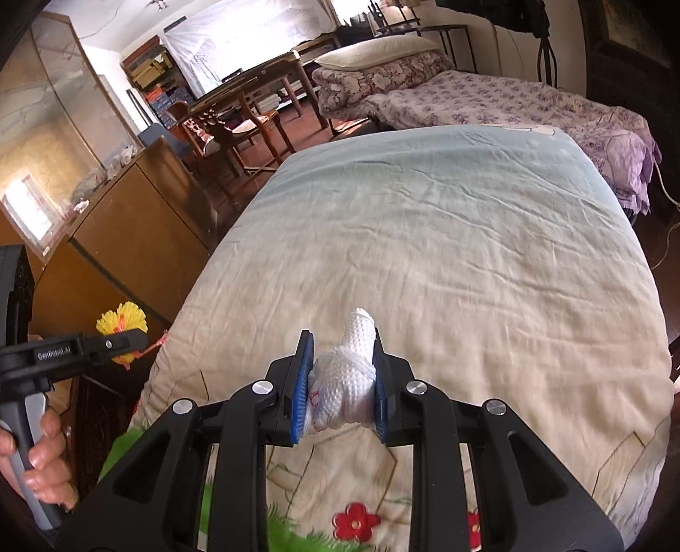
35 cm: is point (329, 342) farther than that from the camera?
No
